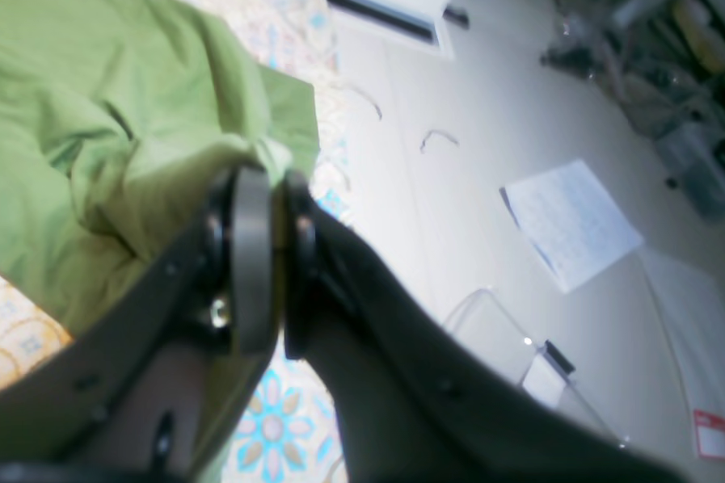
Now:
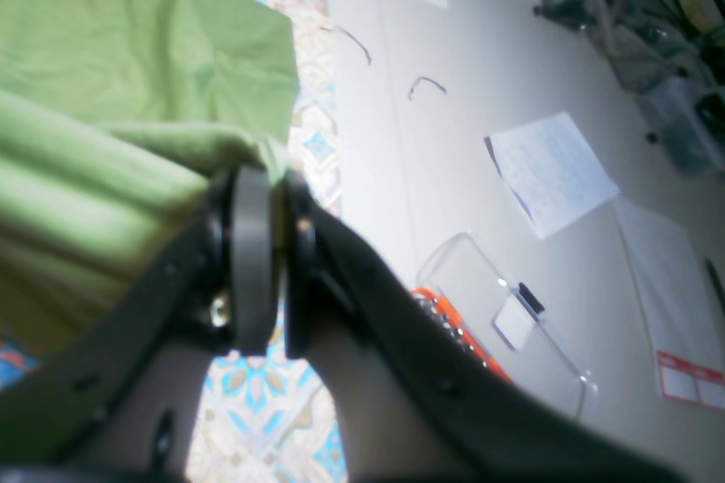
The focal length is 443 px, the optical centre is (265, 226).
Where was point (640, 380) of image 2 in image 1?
[680, 443]
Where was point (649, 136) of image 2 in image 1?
[668, 182]
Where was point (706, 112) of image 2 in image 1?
[724, 157]
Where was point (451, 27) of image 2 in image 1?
[460, 80]
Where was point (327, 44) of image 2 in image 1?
[338, 101]
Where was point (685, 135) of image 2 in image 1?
[705, 180]
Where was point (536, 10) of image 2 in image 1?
[542, 60]
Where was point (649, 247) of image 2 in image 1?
[677, 297]
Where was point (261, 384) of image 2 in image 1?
[278, 458]
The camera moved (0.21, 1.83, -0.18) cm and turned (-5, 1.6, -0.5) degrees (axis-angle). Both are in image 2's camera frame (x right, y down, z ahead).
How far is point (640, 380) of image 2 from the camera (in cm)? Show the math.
Same point in image 1: (680, 443)
Lens distortion: too large to triangulate
Depth by eye ~ 48.2 cm
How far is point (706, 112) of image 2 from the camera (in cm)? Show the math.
Same point in image 1: (724, 157)
Lens distortion: too large to triangulate
Depth by eye ~ 74.8 cm
